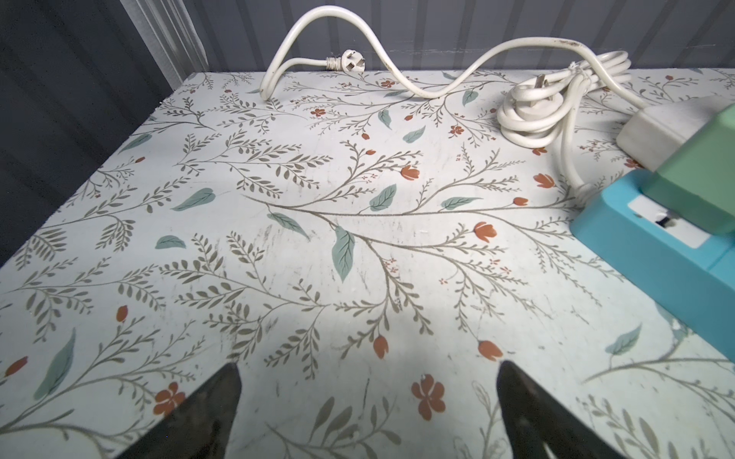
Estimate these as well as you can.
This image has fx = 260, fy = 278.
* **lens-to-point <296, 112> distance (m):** 0.277
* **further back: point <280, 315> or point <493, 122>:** point <493, 122>
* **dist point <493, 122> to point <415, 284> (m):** 0.186
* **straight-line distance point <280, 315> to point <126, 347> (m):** 0.085
